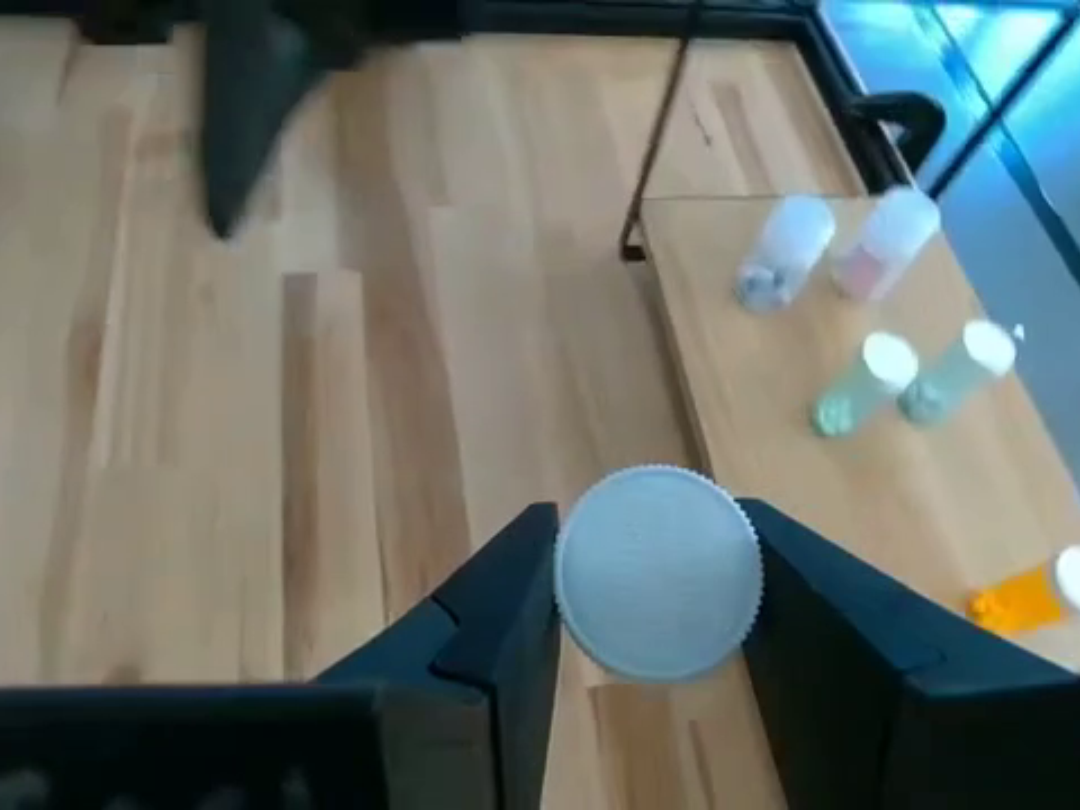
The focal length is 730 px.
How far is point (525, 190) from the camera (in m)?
0.48
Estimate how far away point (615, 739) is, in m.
0.33
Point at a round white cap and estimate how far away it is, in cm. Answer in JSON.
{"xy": [655, 550], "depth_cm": 8.9}
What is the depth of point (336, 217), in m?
0.44
